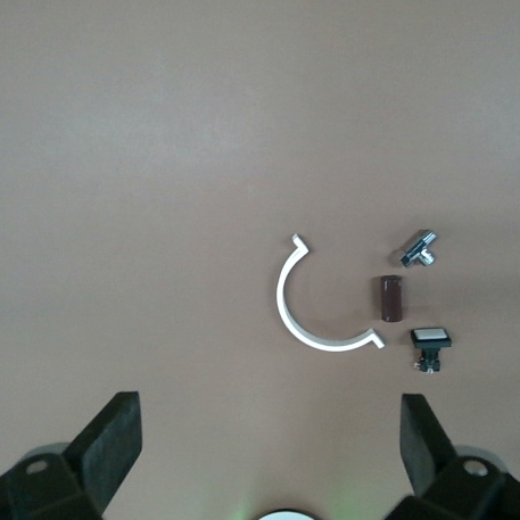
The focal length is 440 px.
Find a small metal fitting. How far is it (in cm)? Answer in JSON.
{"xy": [417, 253], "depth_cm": 59.6}
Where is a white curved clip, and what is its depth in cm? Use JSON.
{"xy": [369, 337], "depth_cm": 61.9}
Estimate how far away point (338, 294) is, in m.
0.631
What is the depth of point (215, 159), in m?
0.604
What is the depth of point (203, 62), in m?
0.580
